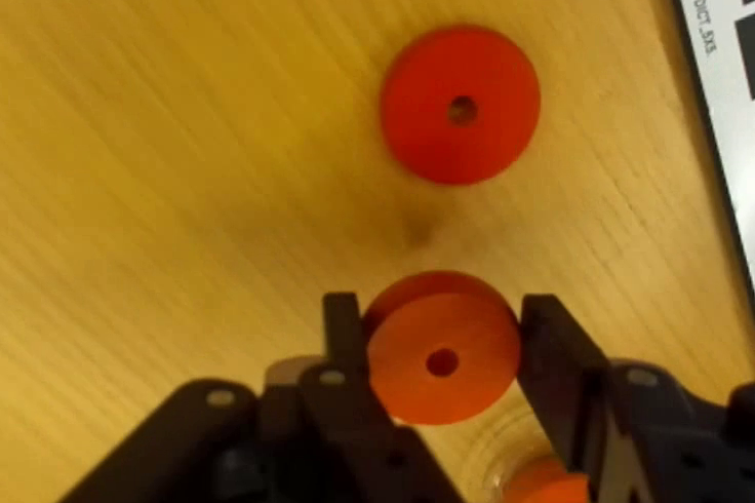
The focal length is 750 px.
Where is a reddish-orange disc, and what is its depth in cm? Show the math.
Location: (461, 94)
Opposite edges: (381, 105), (539, 105)
Apparent size = 539 − 381 = 158 px
Actual size ≈ 3.6 cm
Distance from the camera = focal length × actual size / apparent size = 750 × 3.6 / 158 = 17.1 cm
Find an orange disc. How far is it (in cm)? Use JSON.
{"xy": [447, 344], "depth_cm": 16.3}
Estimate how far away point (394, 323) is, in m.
0.162
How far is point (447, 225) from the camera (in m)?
0.194
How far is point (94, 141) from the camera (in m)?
0.182
